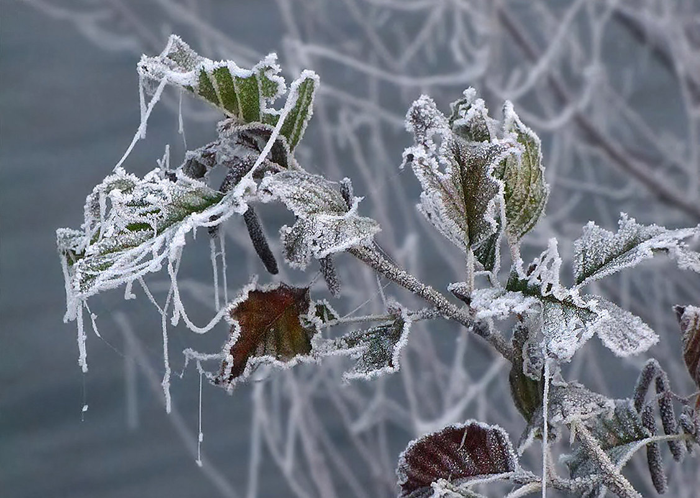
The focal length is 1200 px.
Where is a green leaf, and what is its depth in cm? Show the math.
Location: (236, 87)
Opposite edges: (142, 57), (312, 110)
Apparent size = sqrt((312 - 142)**2 + (110 - 57)**2) = 178 px
Real size ~ 5.3 cm
Depth = focal length * real size / apparent size = 1200 * 5.3 / 178 = 35.7 cm
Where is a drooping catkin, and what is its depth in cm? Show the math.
Location: (668, 414)
Opposite edges: (659, 369), (677, 461)
Apparent size = sqrt((677 - 659)**2 + (461 - 369)**2) = 94 px
Real size ~ 3.2 cm
Depth = focal length * real size / apparent size = 1200 * 3.2 / 94 = 40.9 cm
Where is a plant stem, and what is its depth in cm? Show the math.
Location: (431, 298)
Opposite edges: (351, 247), (512, 350)
Apparent size = sqrt((512 - 351)**2 + (350 - 247)**2) = 191 px
Real size ~ 5.8 cm
Depth = focal length * real size / apparent size = 1200 * 5.8 / 191 = 36.4 cm
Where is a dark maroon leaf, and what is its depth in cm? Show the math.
Location: (266, 329)
Opposite edges: (215, 380), (308, 290)
Apparent size = sqrt((308 - 215)**2 + (380 - 290)**2) = 129 px
Real size ~ 4.1 cm
Depth = focal length * real size / apparent size = 1200 * 4.1 / 129 = 38.1 cm
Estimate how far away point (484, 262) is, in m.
0.377
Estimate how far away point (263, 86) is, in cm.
35.7
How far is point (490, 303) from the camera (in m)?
0.342
